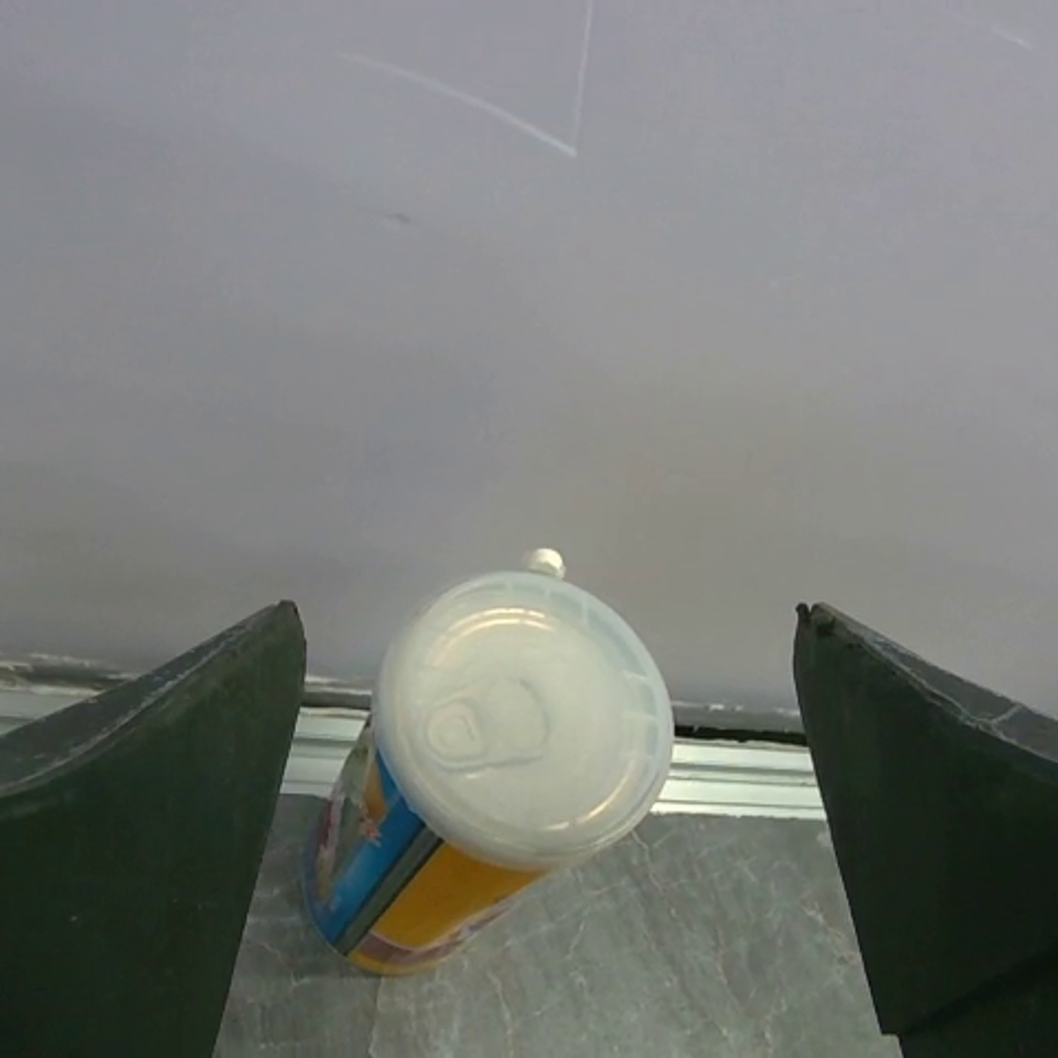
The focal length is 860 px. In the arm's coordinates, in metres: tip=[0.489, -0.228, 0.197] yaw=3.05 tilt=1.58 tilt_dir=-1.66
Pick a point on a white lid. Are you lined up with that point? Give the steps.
White lid: pixel (514, 715)
Going straight down, the gripper lands at: (488, 726)
Offset right in the picture: about 0.006 m
Offset up in the picture: about 0.004 m
Picture right, in the arm's axes = (cos(yaw), sin(yaw)) = (cos(3.05), sin(3.05)) = (-0.996, 0.091)
Picture up, in the arm's axes = (-sin(yaw), cos(yaw)) = (-0.091, -0.996)
Move = offset right * picture right + offset up * picture up = 0.006 * (-0.996, 0.091) + 0.004 * (-0.091, -0.996) = (-0.006, -0.003) m
Goal = tip + move = (0.489, -0.228) + (-0.006, -0.003) = (0.483, -0.231) m
Length of the move = sqrt((-0.006)^2 + (-0.003)^2) = 0.007 m
Lined up (within 0.02 m)? 0.007 < 0.02, so yes
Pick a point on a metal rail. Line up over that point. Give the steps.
Metal rail: pixel (776, 774)
Going straight down, the gripper lands at: (488, 726)
Offset right in the picture: about 0.197 m
Offset up in the picture: about 0.098 m (measured in the arm's xy plane; from this camera angle, the point appears below the landing spot)
Picture right, in the arm's axes = (cos(yaw), sin(yaw)) = (cos(3.05), sin(3.05)) = (-0.996, 0.091)
Picture up, in the arm's axes = (-sin(yaw), cos(yaw)) = (-0.091, -0.996)
Move = offset right * picture right + offset up * picture up = 0.197 * (-0.996, 0.091) + 0.098 * (-0.091, -0.996) = (-0.205, -0.080) m
Goal = tip + move = (0.489, -0.228) + (-0.205, -0.080) = (0.284, -0.308) m
Length of the move = sqrt((-0.205)^2 + (-0.080)^2) = 0.220 m
Lined up before moving (within 0.02 m)? 0.220 >= 0.02, so no
